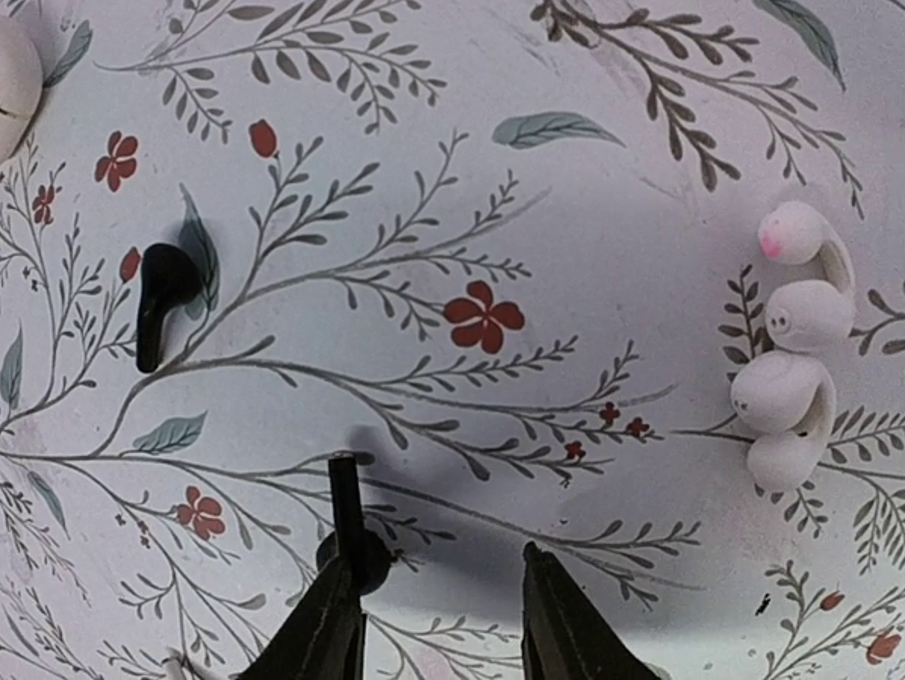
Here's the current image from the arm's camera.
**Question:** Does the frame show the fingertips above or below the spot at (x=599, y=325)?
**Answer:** Below.

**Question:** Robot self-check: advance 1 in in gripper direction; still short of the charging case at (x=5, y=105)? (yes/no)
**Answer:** Yes.

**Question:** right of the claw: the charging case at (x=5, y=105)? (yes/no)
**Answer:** No.

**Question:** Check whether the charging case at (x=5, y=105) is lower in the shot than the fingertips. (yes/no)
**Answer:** No.

